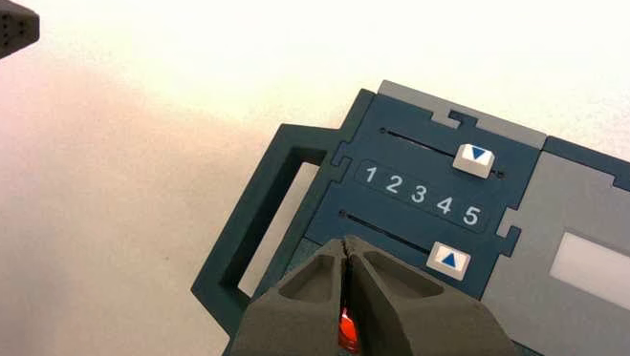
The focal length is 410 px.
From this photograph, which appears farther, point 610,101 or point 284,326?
point 610,101

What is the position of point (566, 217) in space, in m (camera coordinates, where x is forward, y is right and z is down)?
(0.207, 0.130, 0.020)

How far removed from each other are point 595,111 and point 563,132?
29 mm

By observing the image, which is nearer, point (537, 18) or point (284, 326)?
point (284, 326)

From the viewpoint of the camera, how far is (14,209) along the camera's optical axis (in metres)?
0.40

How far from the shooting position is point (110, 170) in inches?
15.13

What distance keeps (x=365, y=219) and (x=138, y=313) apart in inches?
8.70

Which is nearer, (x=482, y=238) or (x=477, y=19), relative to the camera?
(x=482, y=238)

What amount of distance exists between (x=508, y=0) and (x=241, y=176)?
27.7 cm

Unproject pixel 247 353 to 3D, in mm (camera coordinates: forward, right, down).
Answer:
(71, -12, 31)

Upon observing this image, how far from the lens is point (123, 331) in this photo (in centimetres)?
33.2

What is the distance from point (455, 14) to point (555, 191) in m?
0.21

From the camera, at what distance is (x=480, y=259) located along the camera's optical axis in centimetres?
21.0

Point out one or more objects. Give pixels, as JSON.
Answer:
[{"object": "red button", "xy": [348, 329]}]

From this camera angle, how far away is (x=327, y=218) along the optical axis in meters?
0.23

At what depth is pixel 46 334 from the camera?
0.35m

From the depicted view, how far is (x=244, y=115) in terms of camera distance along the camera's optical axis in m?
0.37

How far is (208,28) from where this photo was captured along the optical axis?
0.41 meters
